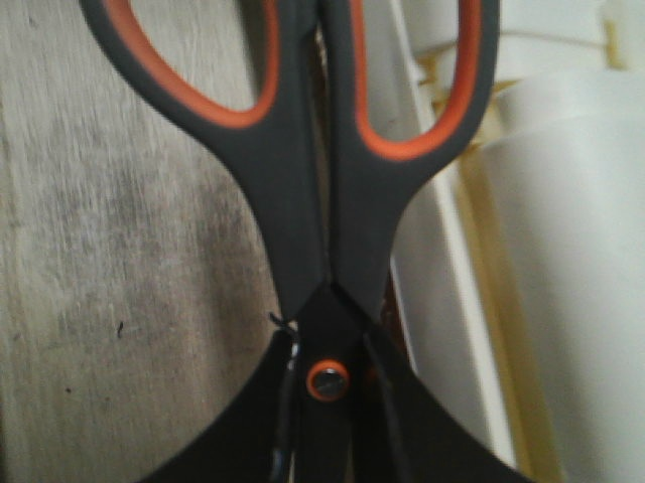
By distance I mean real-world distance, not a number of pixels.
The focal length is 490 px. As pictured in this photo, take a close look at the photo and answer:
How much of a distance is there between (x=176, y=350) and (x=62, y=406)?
1.70 inches

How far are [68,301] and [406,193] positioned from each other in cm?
14.9

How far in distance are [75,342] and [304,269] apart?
5.12 inches

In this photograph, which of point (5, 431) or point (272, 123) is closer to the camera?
point (272, 123)

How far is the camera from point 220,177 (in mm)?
219

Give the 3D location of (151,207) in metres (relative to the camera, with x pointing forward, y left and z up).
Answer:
(0.206, 0.073, 0.010)

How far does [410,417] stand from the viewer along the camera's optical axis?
0.08 meters

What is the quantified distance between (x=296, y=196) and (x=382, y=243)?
2.0 centimetres

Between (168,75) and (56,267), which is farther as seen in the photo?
(56,267)

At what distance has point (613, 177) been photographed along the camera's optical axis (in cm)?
13.5

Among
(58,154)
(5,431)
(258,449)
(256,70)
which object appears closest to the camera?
(258,449)

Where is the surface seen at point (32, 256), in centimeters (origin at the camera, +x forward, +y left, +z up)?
(18.6, 11.0, -0.9)

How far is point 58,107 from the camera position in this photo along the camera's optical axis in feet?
0.65

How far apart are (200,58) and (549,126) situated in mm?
148

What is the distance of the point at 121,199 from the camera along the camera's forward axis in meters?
0.20

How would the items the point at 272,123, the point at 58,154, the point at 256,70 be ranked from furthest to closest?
the point at 256,70, the point at 58,154, the point at 272,123

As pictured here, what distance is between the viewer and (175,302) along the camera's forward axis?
0.20 metres

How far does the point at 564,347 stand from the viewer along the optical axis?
0.13 m

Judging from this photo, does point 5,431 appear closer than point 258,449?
No

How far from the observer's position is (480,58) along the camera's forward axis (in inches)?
3.65

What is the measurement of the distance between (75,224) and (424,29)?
0.482 feet

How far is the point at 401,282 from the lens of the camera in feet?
0.51

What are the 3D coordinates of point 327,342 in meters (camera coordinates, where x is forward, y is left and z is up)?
(0.104, 0.000, -0.024)
